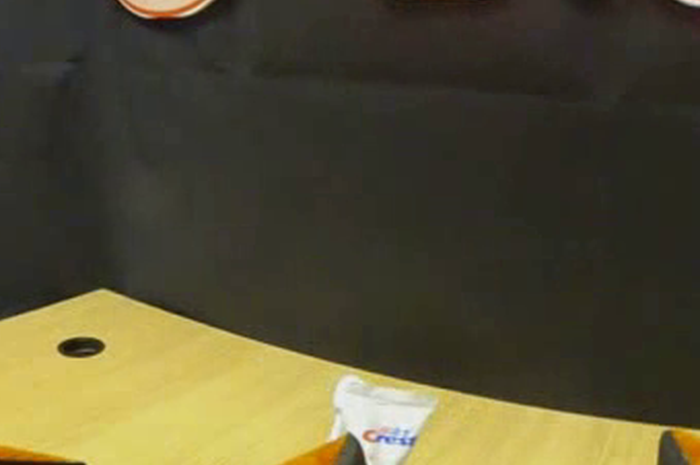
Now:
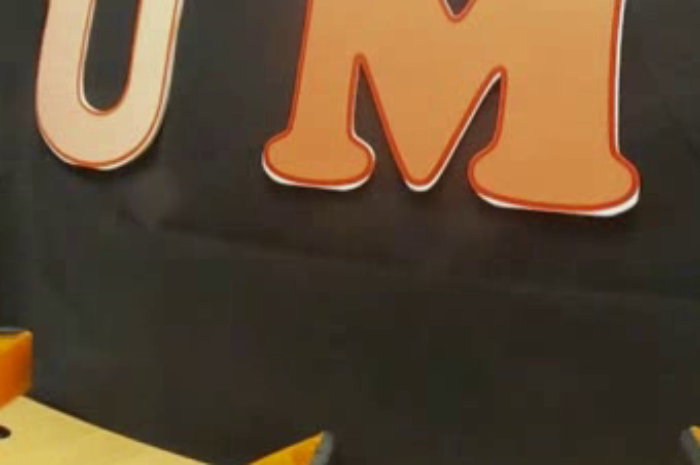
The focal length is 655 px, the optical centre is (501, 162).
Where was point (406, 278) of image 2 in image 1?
[577, 112]
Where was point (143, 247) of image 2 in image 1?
[238, 105]
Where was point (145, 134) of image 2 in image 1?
out of view
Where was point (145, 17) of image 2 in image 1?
out of view
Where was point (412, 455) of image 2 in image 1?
[585, 344]
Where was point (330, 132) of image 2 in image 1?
out of view
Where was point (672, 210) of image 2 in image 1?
out of view
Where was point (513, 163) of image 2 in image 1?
out of view
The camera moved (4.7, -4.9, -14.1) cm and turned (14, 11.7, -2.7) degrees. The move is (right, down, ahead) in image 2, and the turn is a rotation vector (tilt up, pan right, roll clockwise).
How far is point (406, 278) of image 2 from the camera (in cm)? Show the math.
Match in image 1: (577, 112)
Lens distortion: too large to triangulate
Depth by eye ≈ 59.1 cm
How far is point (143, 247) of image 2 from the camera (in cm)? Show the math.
Match in image 1: (238, 105)
Lens distortion: too large to triangulate
Depth by eye ≈ 65.7 cm
